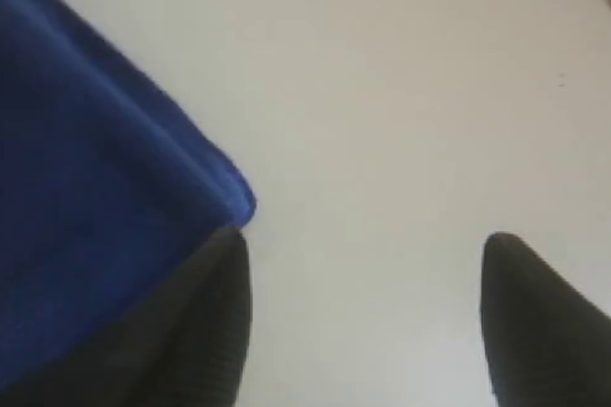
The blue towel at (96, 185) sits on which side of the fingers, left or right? left
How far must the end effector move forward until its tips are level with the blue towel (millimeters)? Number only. 71
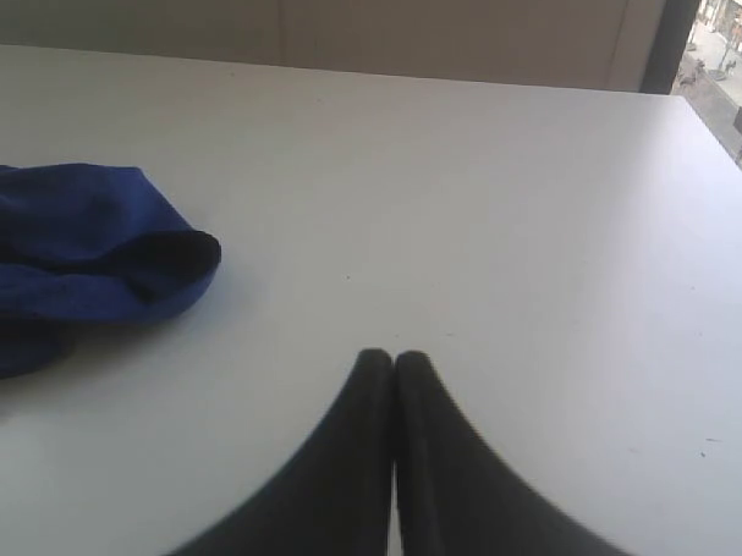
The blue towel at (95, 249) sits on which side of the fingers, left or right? left
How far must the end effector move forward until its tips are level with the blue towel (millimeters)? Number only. 259
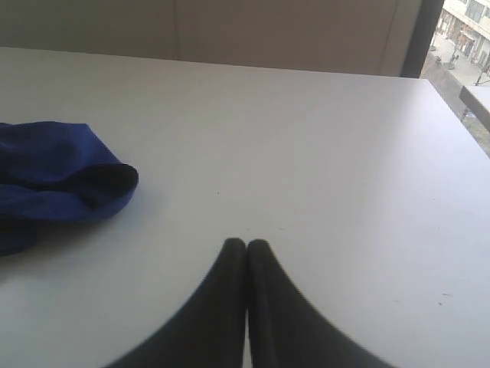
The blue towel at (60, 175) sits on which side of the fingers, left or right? left
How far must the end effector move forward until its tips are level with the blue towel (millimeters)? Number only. 258
